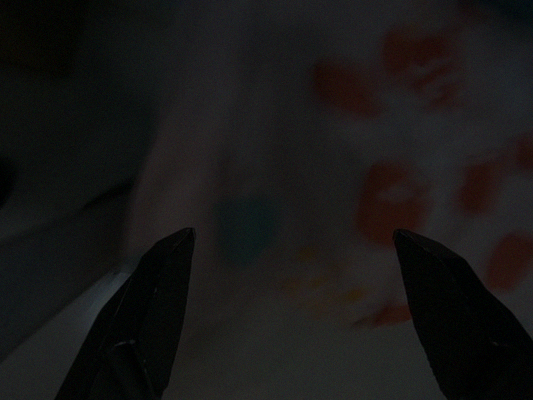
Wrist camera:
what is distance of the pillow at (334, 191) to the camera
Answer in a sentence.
The z-distance from the camera to the pillow at (334, 191) is 22.0 centimeters.
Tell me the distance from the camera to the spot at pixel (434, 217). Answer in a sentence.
Seen from the camera, the spot at pixel (434, 217) lies at a depth of 23.3 centimeters.
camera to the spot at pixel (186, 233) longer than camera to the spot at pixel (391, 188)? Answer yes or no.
No
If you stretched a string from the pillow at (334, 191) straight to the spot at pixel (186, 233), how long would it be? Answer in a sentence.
Between the pillow at (334, 191) and the spot at pixel (186, 233), the distance is 13.4 centimeters.
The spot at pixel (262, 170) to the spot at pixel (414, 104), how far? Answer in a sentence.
The spot at pixel (262, 170) and the spot at pixel (414, 104) are 12.7 centimeters apart.
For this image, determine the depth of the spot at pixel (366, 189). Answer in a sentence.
Measured from the camera, the spot at pixel (366, 189) is 22.4 centimeters away.
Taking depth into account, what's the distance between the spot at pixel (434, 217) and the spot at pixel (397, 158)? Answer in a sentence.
The spot at pixel (397, 158) lies at a distance from the spot at pixel (434, 217) of about 4.9 centimeters.
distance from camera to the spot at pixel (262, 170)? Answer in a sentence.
Measured from the camera, the spot at pixel (262, 170) is 21.8 centimeters away.
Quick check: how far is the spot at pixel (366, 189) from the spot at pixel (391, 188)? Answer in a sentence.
The distance from the spot at pixel (366, 189) to the spot at pixel (391, 188) is 1.7 centimeters.
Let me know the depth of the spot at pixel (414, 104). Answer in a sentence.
The z-distance from the camera to the spot at pixel (414, 104) is 24.7 centimeters.
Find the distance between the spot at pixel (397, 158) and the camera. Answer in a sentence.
Looking through the camera, the spot at pixel (397, 158) is about 23.2 centimeters away.
